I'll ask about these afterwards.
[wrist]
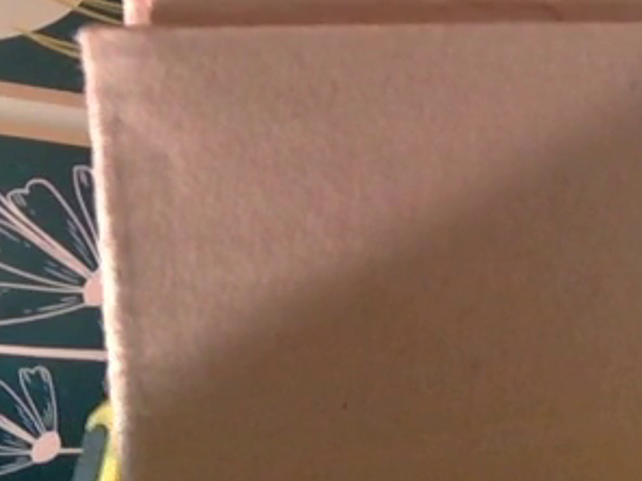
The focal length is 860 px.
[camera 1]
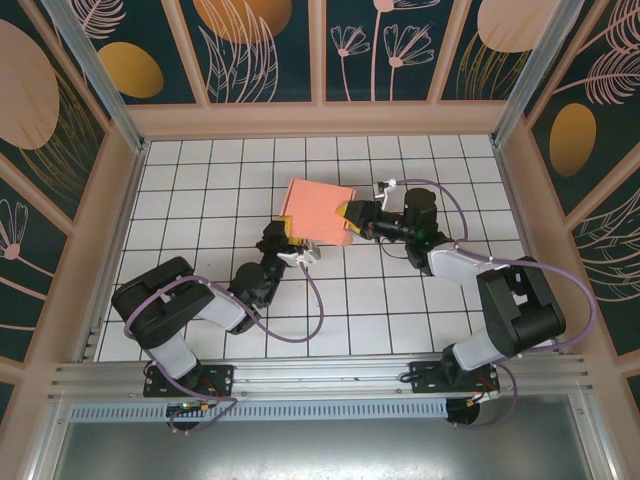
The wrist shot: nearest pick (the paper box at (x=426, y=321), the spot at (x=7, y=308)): paper box at (x=426, y=321)
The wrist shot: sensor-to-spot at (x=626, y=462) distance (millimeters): 62
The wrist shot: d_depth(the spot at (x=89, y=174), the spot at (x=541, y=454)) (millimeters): 670
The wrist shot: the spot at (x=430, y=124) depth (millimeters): 50
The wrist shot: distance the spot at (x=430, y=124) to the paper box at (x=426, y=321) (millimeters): 13
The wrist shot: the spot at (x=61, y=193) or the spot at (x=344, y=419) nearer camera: spot at (x=344, y=419)
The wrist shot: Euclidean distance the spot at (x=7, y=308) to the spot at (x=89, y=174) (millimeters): 131
